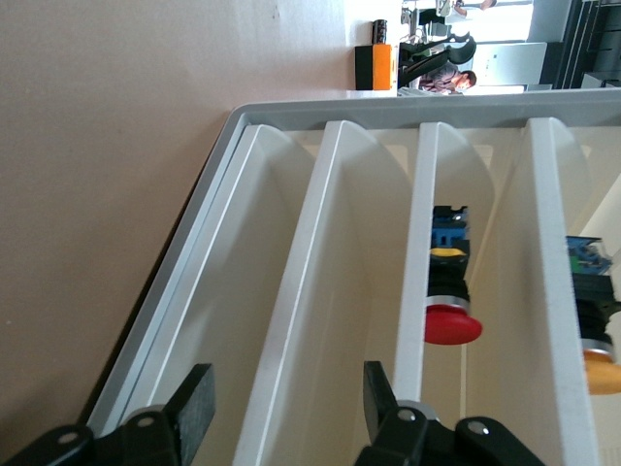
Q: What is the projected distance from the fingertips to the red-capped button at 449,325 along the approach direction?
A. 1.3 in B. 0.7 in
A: A. 1.3 in
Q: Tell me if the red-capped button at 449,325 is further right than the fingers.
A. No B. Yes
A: B. Yes
